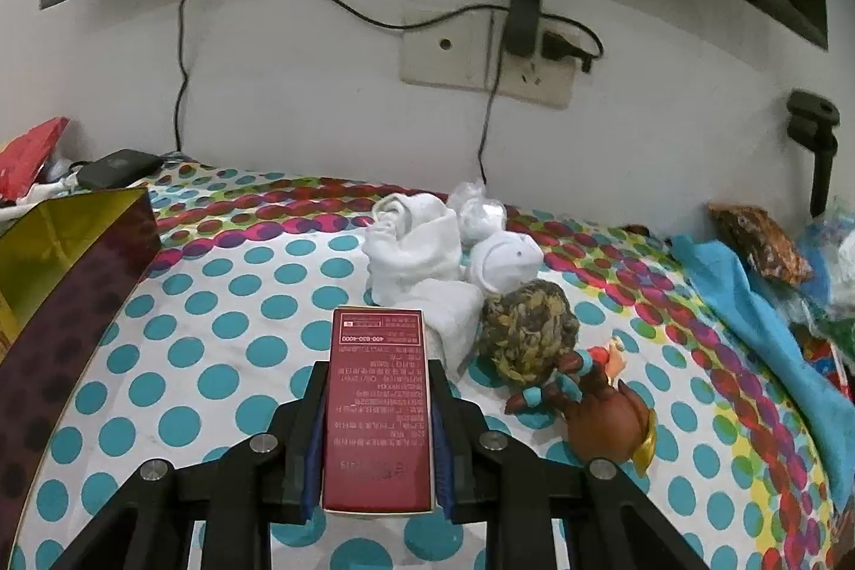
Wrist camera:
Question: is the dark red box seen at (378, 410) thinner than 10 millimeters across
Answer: No.

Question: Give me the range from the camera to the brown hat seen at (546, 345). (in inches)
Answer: 6 inches or so.

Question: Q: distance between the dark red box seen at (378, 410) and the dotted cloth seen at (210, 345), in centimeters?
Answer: It's about 15 centimeters.

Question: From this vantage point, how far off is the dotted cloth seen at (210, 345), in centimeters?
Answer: Somewhere near 20 centimeters.

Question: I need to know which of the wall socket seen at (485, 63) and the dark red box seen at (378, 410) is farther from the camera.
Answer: That would be the wall socket.

